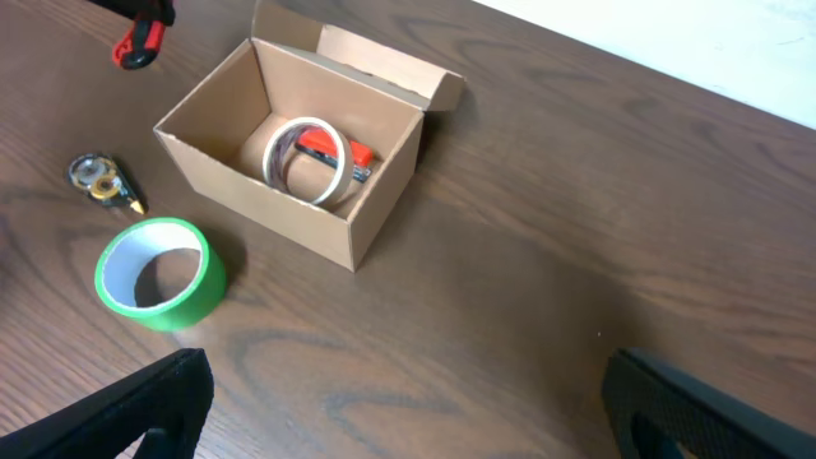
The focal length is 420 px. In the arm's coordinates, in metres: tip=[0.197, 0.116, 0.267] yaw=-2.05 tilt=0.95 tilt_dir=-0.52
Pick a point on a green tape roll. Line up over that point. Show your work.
Green tape roll: at (154, 236)
Spot straight below the gripper: (384, 440)
Gap right in the image ≈ -0.212 m
Gap up in the image ≈ 0.158 m
Image right, in the arm's axes = (cos(yaw), sin(yaw)) = (cos(-2.05), sin(-2.05)) = (-0.461, -0.887)
Image up, in the arm's axes = (-sin(yaw), cos(yaw)) = (0.887, -0.461)
Move = gap right · image right + gap up · image up = -0.212 · (-0.461, -0.887) + 0.158 · (0.887, -0.461) = (0.238, 0.115) m
Target = tip + move = (0.197, 0.116) + (0.238, 0.115) = (0.435, 0.231) m
Distance to move = √(0.238² + 0.115²) = 0.264 m
Lined up before the move (within 0.02 m)? 0.264 ≥ 0.02, so no
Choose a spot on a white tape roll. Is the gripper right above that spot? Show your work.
White tape roll: at (341, 180)
Spot straight below the gripper: (384, 440)
Gap right in the image ≈ -0.049 m
Gap up in the image ≈ 0.216 m
Image right, in the arm's axes = (cos(yaw), sin(yaw)) = (cos(-2.05), sin(-2.05)) = (-0.461, -0.887)
Image up, in the arm's axes = (-sin(yaw), cos(yaw)) = (0.887, -0.461)
Move = gap right · image right + gap up · image up = -0.049 · (-0.461, -0.887) + 0.216 · (0.887, -0.461) = (0.214, -0.056) m
Target = tip + move = (0.197, 0.116) + (0.214, -0.056) = (0.411, 0.060) m
Distance to move = √(0.214² + (-0.056)²) = 0.221 m
Lined up (within 0.02 m)? 0.221 ≥ 0.02, so no
